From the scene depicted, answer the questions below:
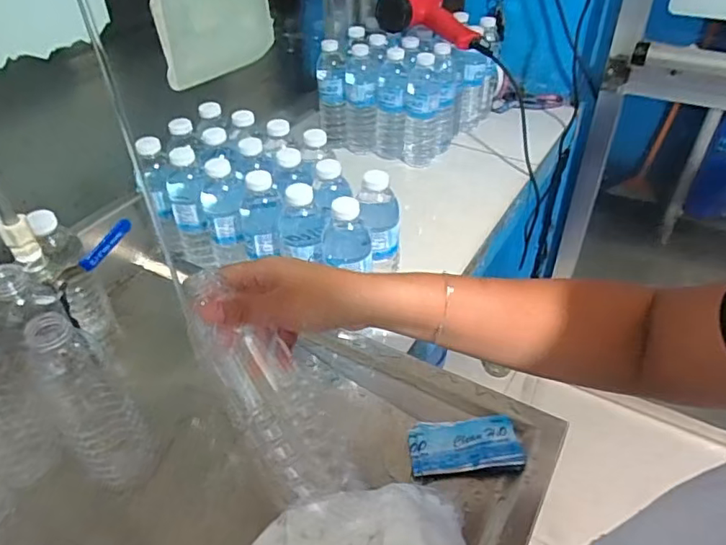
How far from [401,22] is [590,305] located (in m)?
0.778

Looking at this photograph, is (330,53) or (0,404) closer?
(0,404)

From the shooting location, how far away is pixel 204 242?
0.749m

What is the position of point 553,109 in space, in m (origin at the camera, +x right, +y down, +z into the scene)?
(0.438, -0.373, 1.247)

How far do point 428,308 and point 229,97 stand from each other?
0.920 metres

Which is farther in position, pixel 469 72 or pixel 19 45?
pixel 469 72

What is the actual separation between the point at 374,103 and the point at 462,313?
0.720 m

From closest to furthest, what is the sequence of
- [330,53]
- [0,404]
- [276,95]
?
[0,404] → [330,53] → [276,95]

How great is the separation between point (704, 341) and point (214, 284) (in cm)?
34.2

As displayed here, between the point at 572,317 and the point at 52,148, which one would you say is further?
the point at 52,148

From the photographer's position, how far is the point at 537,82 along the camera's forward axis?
1250mm

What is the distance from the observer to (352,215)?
596 mm

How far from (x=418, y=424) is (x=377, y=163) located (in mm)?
635

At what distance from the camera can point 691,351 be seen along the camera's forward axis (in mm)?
365

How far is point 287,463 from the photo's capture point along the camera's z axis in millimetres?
379

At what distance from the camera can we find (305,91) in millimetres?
1180

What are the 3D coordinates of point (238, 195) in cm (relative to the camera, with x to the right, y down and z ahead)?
(-16.9, -10.4, 73.5)

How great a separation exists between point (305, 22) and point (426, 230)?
21.93 inches

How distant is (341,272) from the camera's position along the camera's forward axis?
1.287ft

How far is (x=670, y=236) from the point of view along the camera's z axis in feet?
7.082

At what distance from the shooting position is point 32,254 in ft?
1.788

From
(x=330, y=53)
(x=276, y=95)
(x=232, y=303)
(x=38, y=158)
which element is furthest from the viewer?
(x=276, y=95)

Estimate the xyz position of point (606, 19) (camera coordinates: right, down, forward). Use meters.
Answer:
(0.493, -0.512, 1.100)
